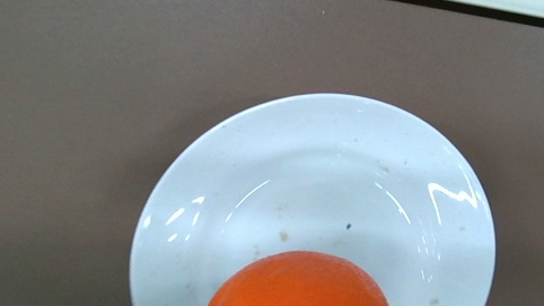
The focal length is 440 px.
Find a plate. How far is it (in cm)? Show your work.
Location: (343, 175)
Edge pixels: (139, 221), (494, 240)
Size in the image = √((494 - 139)² + (240 - 221)²) = 356 px
Actual size ≈ 21.4 cm
Distance from the camera = focal length · actual size / size in the image = 440 · 21.4 / 356 = 26.4 cm
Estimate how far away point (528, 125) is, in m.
0.297
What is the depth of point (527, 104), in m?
0.292
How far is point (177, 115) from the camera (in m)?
0.260
